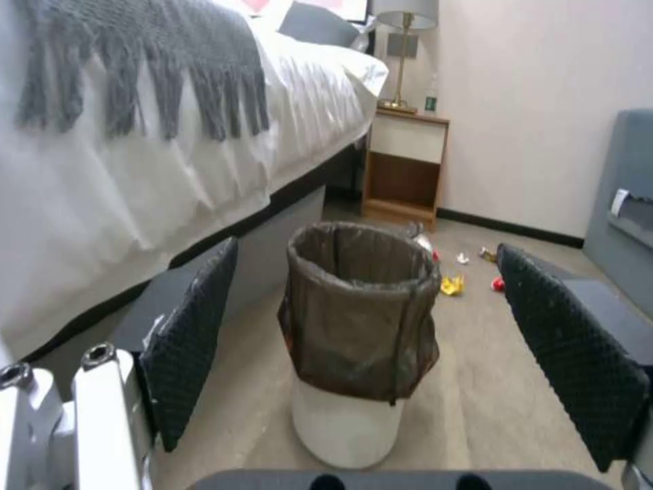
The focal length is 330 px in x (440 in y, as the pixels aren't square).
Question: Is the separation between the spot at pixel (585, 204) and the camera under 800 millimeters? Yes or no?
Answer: No

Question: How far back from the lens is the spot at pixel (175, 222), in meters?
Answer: Roughly 0.464 meters.

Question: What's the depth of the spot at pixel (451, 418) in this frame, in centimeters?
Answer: Its depth is about 64.6 centimeters.

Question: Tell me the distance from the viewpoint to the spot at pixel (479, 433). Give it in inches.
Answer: 24.4 inches from the camera.

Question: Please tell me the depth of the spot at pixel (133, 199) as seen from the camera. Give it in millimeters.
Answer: I'd estimate 387 millimeters.

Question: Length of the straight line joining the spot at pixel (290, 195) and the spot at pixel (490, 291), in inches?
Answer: 28.8 inches

